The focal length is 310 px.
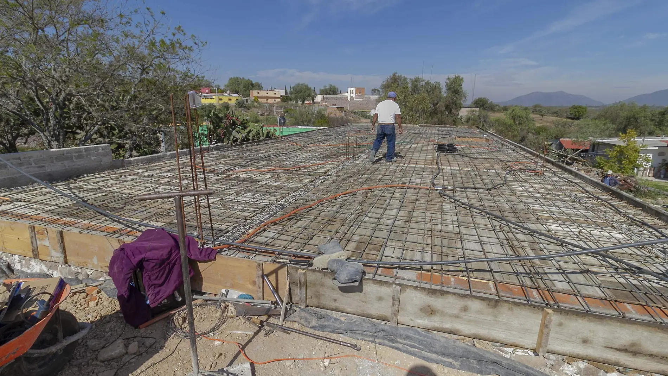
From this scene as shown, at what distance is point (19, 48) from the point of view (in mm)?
5996

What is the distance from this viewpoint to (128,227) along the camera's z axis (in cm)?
309

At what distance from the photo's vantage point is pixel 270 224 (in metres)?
3.24

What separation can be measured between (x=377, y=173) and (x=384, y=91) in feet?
94.2

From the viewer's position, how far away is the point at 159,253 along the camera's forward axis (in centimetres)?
241

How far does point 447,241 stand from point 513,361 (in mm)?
1086

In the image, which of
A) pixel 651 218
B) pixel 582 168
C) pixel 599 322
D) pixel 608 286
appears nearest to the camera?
pixel 599 322

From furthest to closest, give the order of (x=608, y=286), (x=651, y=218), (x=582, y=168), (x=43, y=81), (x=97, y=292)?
(x=582, y=168) > (x=43, y=81) > (x=651, y=218) > (x=97, y=292) > (x=608, y=286)

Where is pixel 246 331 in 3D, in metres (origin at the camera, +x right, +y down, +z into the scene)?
(-0.67, 1.09, 2.36)

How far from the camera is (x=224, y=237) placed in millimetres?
2947

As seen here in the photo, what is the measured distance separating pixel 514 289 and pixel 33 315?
124 inches

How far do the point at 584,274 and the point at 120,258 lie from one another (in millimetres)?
3535

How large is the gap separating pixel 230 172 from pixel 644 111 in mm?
50762

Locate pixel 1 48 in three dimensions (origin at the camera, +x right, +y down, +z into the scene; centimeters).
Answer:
(-627, -263, 586)

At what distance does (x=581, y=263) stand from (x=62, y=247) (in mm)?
4668

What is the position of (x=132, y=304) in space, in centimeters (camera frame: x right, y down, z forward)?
(-153, 88, 235)

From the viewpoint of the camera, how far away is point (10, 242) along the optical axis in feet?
10.5

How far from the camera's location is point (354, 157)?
6.98 metres

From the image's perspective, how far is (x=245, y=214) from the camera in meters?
3.50

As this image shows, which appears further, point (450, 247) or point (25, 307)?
point (450, 247)

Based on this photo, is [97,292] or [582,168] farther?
[582,168]

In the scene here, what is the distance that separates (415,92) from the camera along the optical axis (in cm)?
3075

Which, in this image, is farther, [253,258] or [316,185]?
[316,185]
